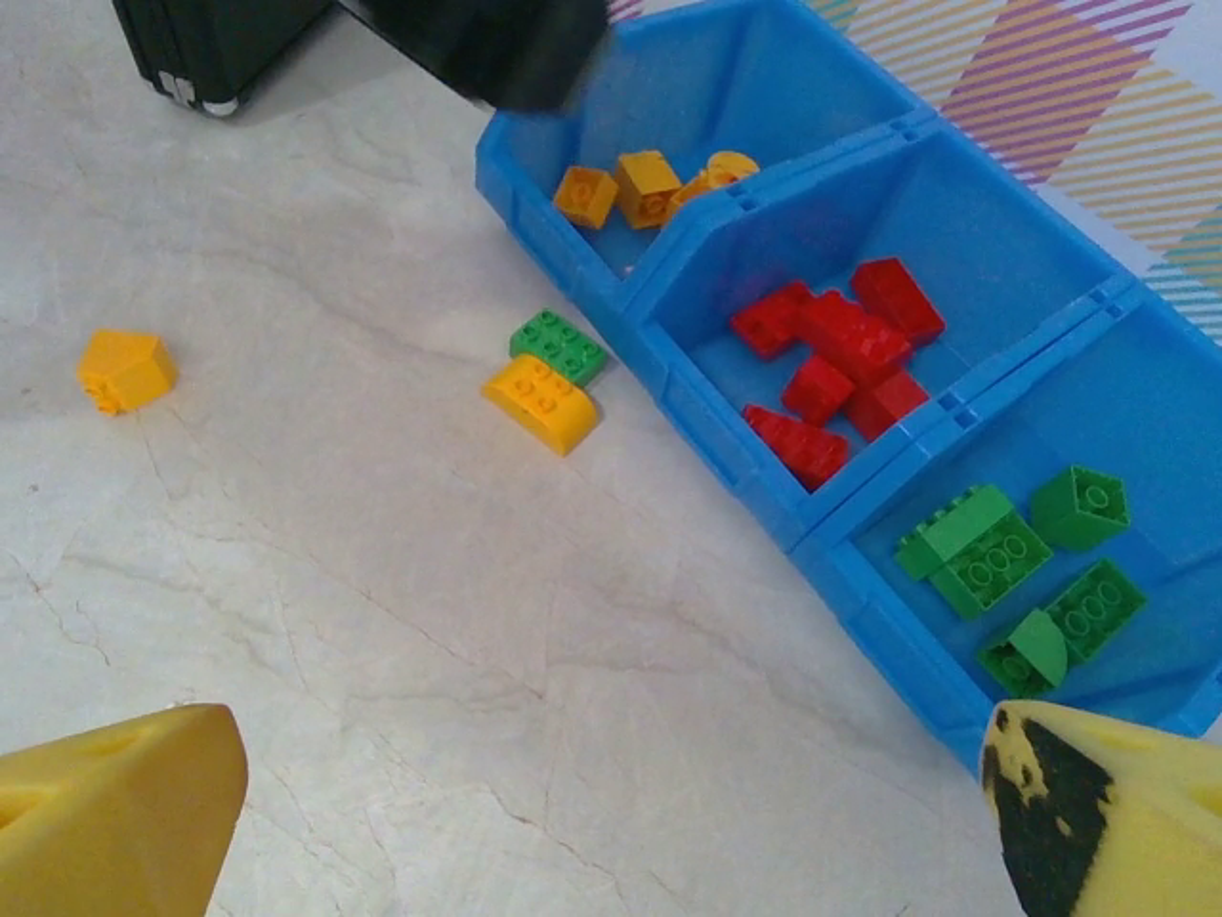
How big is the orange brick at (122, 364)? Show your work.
True size ~ 4.1 cm
Edges: (106, 331), (144, 406)
Size in pixels = sqrt((144 - 106)**2 + (406 - 331)**2) = 84 px
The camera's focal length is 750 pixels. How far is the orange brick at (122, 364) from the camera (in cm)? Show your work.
Depth = focal length * true size / size in pixels = 750 * 4.1 / 84 = 36.6 cm
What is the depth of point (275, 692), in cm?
33.8
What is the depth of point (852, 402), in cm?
45.0
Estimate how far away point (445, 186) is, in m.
0.516
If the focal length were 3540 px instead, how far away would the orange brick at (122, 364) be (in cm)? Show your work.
Depth = focal length * true size / size in pixels = 3540 * 4.1 / 84 = 172.8 cm
